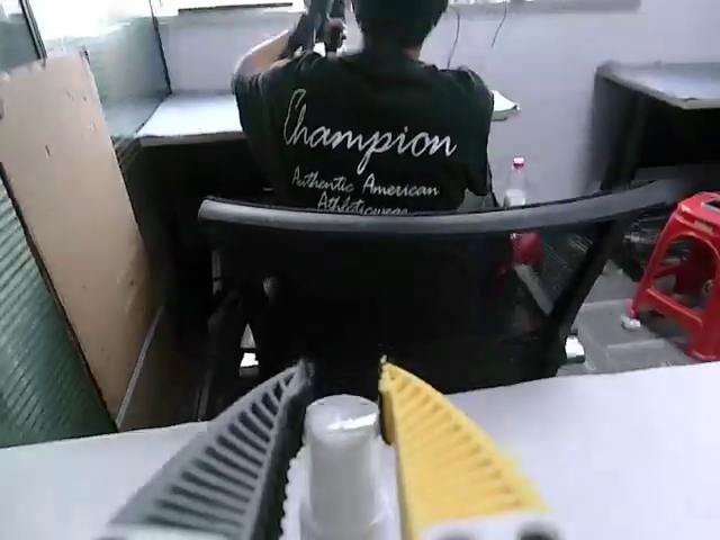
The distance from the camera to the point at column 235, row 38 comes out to 174.1 cm.
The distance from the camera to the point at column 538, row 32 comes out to 192.1 cm.
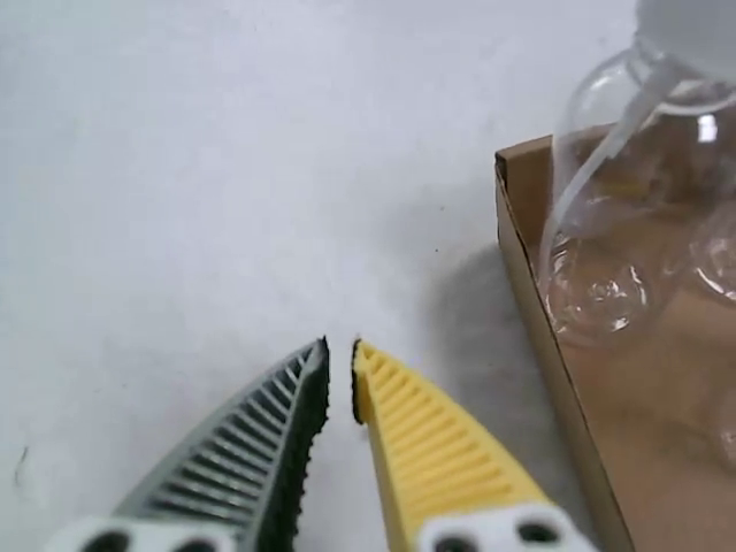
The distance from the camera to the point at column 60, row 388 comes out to 21.8 cm.
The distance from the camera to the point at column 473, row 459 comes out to 9.3 cm.
